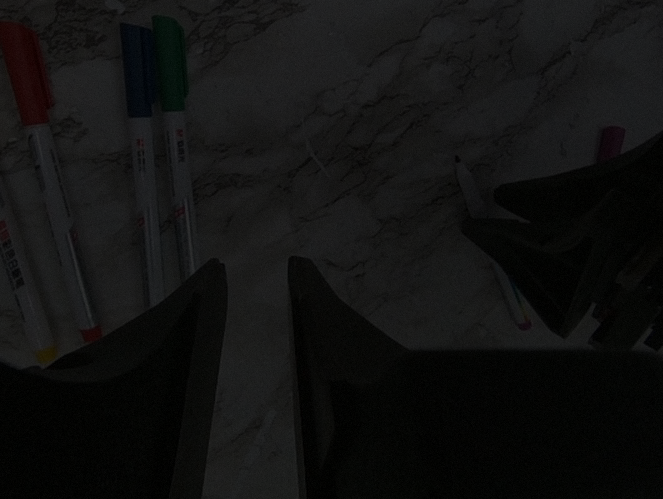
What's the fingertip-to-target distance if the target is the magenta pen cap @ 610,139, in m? 0.297 metres.
